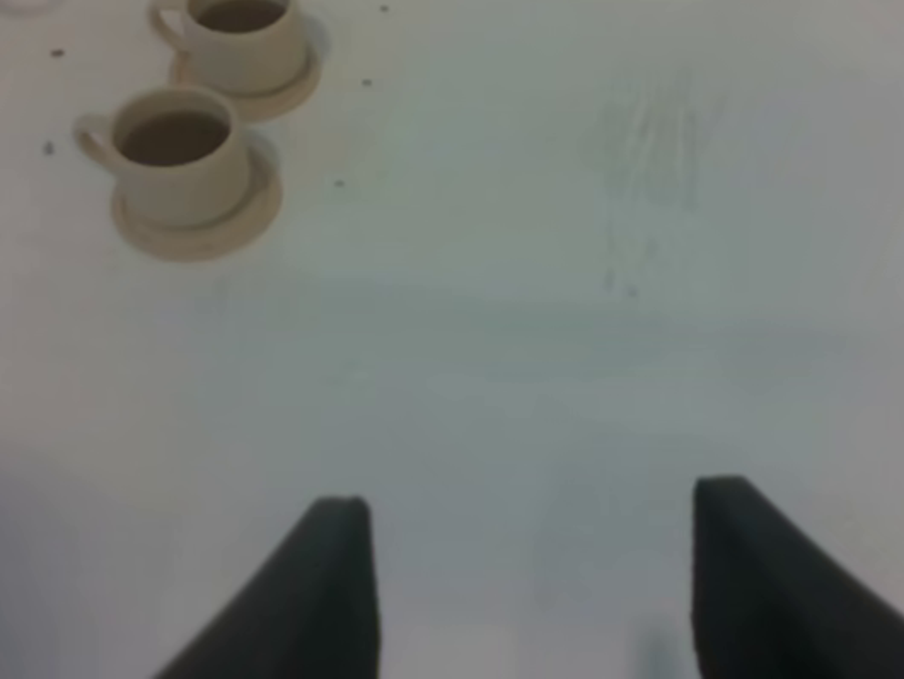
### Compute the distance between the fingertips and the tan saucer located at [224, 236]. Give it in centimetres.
36.9 cm

